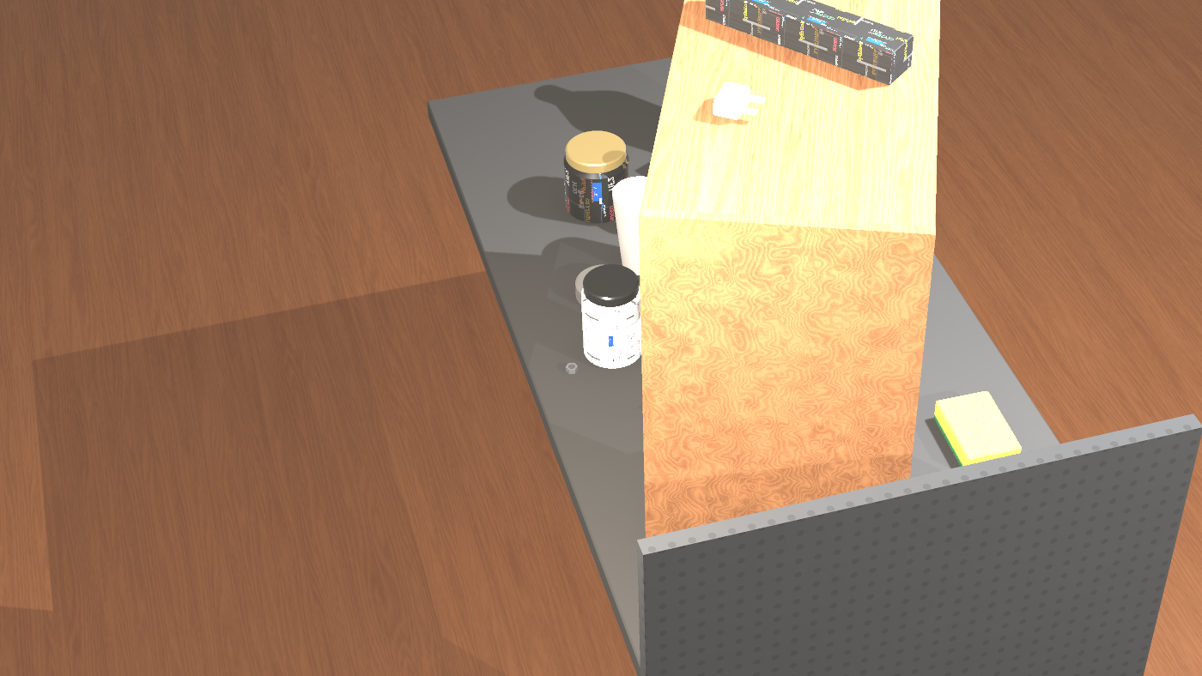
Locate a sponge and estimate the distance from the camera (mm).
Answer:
(974, 428), 2201 mm

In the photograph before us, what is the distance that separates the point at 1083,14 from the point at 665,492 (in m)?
2.875

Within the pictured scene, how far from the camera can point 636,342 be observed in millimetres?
2323

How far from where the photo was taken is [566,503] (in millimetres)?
3404

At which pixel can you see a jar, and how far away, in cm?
(611, 316), 227.7 cm

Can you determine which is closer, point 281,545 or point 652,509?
point 652,509

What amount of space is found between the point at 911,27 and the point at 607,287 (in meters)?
0.478

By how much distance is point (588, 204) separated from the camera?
2529 millimetres

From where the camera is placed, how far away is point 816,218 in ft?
5.920

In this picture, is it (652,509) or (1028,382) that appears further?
(1028,382)

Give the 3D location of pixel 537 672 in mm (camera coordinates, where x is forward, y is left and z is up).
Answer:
(3120, 102, -541)

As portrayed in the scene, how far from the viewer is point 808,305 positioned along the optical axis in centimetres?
185.7

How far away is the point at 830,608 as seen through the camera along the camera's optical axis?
1.923 meters

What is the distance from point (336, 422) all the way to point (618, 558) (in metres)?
1.559

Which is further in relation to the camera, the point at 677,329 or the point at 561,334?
the point at 561,334

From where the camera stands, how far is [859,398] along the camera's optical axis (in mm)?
1927

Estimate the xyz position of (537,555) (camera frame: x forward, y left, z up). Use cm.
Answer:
(331.3, 11.0, -37.3)

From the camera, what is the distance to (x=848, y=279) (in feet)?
6.000

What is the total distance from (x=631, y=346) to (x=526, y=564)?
1.063 metres
